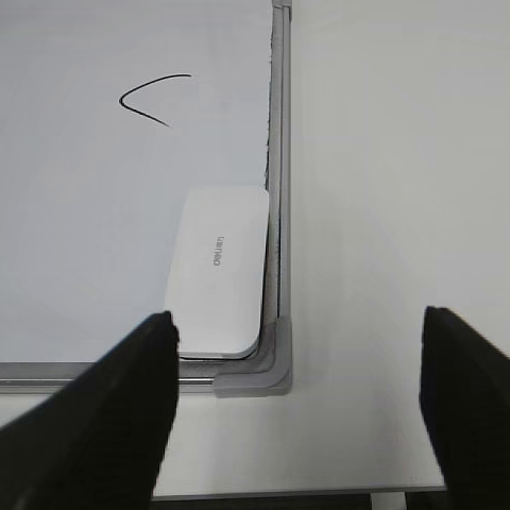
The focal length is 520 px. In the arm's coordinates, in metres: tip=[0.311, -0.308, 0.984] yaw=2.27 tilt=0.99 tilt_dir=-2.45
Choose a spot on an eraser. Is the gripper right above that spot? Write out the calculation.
Eraser: at (218, 271)
Where the gripper would land: (284, 478)
Error right in the image ≈ -0.046 m
Error up in the image ≈ 0.126 m
Image right, in the arm's axes = (cos(yaw), sin(yaw)) = (cos(2.27), sin(2.27)) = (-0.644, 0.765)
Image up, in the arm's axes = (-sin(yaw), cos(yaw)) = (-0.765, -0.644)
Move = error right × image right + error up × image up = -0.046 × (-0.644, 0.765) + 0.126 × (-0.765, -0.644) = (-0.067, -0.116) m
Target = tip + move = (0.311, -0.308) + (-0.067, -0.116) = (0.244, -0.424) m
Distance to move = √((-0.067)² + (-0.116)²) = 0.134 m
Lined up (within 0.02 m)? 0.134 ≥ 0.02, so no
